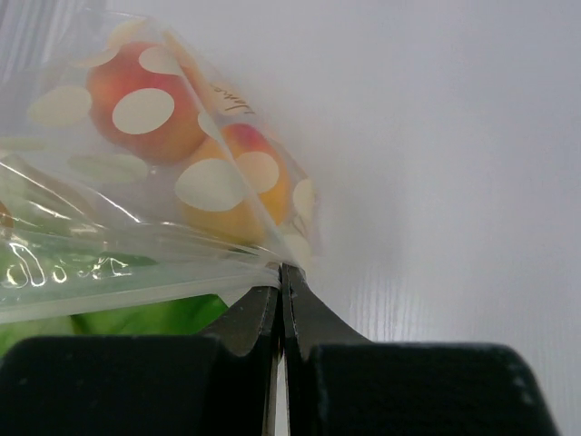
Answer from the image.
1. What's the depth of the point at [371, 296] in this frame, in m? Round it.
0.28m.
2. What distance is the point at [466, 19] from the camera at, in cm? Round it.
33cm.
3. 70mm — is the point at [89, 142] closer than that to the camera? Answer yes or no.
No.
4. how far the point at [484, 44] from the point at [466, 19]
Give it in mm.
30mm.
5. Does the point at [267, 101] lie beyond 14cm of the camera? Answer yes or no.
Yes.
